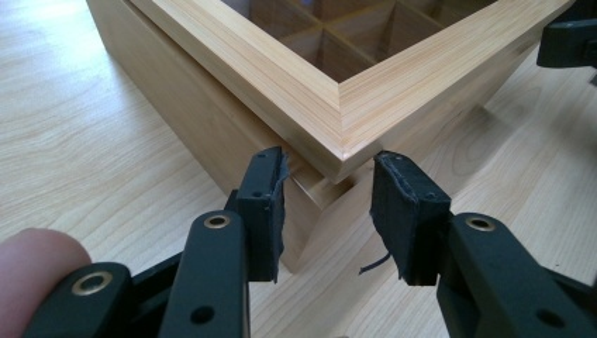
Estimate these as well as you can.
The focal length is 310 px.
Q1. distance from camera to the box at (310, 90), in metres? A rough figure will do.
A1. 0.09 m

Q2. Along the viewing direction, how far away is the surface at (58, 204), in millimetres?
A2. 164 mm

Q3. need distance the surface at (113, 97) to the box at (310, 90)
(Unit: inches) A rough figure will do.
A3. 7 in

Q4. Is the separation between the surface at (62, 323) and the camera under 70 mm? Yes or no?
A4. yes

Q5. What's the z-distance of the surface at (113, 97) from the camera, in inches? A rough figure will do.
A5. 8 in

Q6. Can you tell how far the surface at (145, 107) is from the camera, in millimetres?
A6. 212 mm

